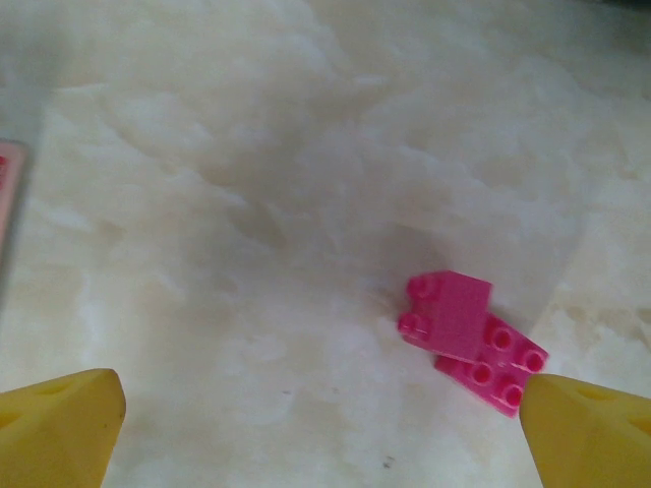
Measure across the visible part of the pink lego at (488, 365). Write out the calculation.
True size ≈ 2.9 cm
Endpoints: (472, 390), (513, 330)
Size in the image = √((513 − 472)² + (390 − 330)²) = 73 px
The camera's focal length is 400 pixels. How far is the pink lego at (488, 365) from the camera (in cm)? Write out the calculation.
Depth = focal length × true size ÷ size in the image = 400 × 2.9 ÷ 73 = 15.9 cm
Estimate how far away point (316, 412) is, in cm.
17.2
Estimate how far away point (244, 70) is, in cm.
18.6
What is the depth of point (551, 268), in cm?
18.9
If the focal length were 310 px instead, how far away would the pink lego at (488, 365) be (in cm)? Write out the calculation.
Depth = focal length × true size ÷ size in the image = 310 × 2.9 ÷ 73 = 12.3 cm
